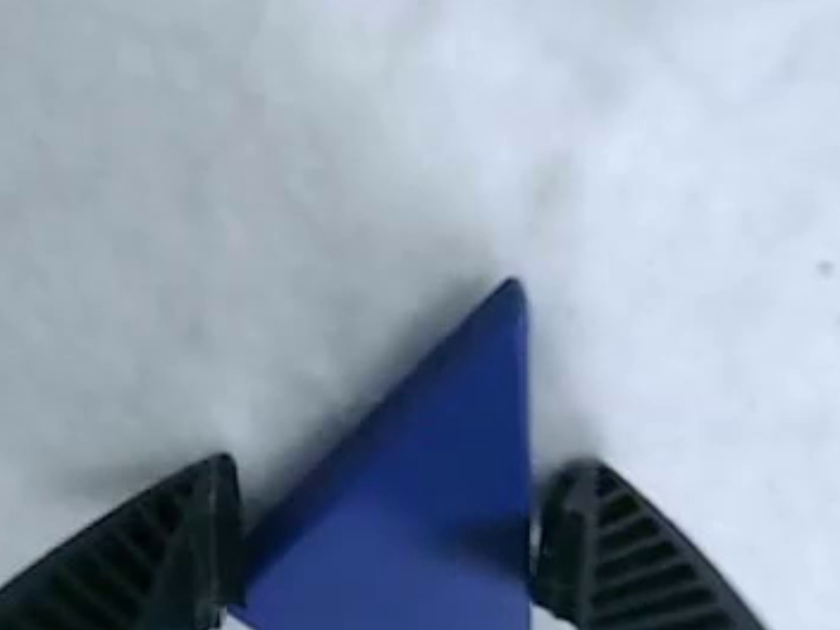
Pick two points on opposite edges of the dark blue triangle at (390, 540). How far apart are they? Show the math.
Actual size: about 3.0 cm
Edge pixels: (249, 540), (528, 540)
Size in pixels = 528 - 249 = 279 px
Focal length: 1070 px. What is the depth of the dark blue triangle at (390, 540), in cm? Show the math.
Distance from the camera = focal length * actual size / size in pixels = 1070 * 3.0 / 279 = 11.5 cm
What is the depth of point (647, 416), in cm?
11.1
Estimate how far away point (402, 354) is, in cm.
10.8
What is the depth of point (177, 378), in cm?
11.0
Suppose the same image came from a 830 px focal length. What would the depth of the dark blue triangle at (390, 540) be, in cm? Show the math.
Distance from the camera = focal length * actual size / size in pixels = 830 * 3.0 / 279 = 8.9 cm
